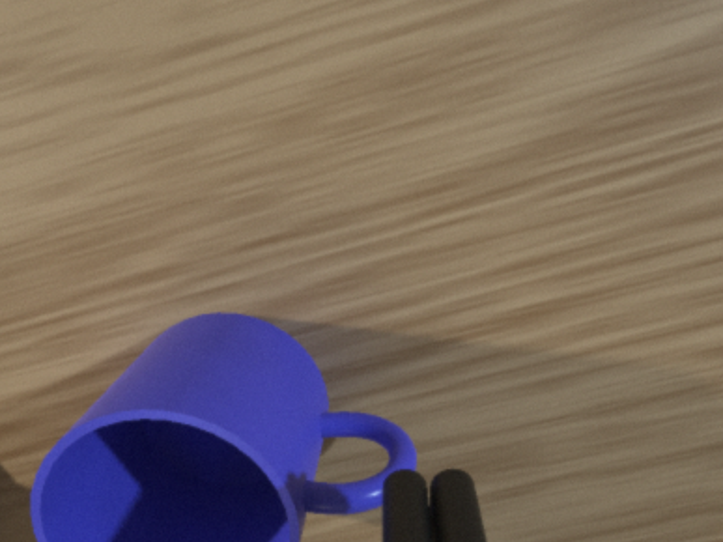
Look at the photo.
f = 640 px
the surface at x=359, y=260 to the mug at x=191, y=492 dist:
0.123m.
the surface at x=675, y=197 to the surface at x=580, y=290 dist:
0.048m.
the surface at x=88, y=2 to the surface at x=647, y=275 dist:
0.227m.
